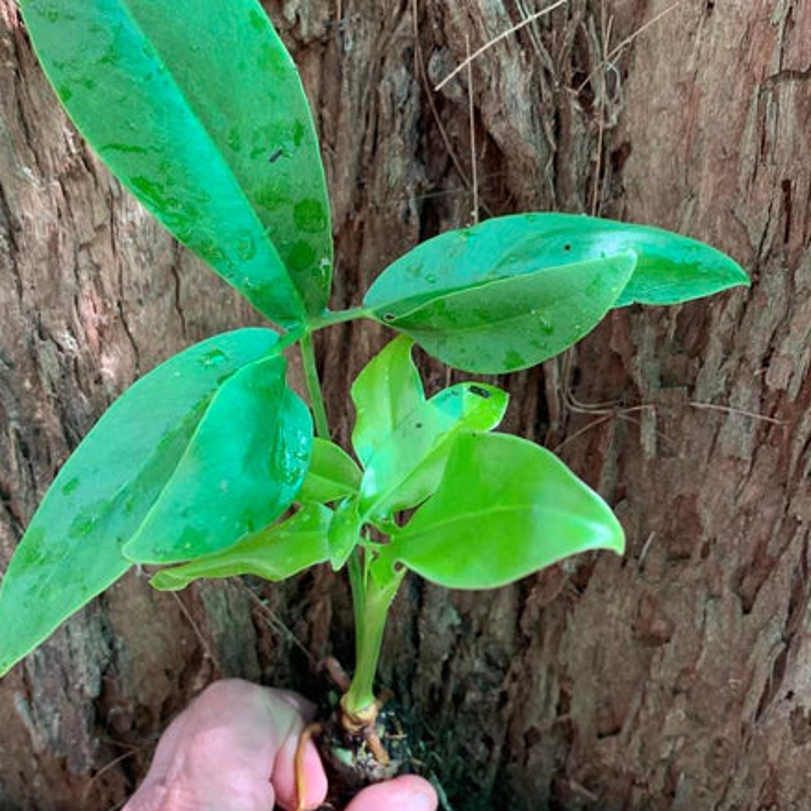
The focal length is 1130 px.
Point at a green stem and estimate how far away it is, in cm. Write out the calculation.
Location: (367, 632)
Opposite edges: (361, 552), (361, 713)
Apparent size = 713 - 552 = 161 px
Real size ≈ 4.6 cm
Distance from the camera = focal length · real size / apparent size = 1130 · 4.6 / 161 = 32.3 cm
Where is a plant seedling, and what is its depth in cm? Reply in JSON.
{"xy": [273, 241], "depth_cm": 28.4}
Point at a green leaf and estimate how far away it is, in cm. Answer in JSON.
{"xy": [173, 78], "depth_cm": 27.0}
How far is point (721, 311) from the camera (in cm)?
33.7
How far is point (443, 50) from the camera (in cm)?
32.8
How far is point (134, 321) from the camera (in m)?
0.350
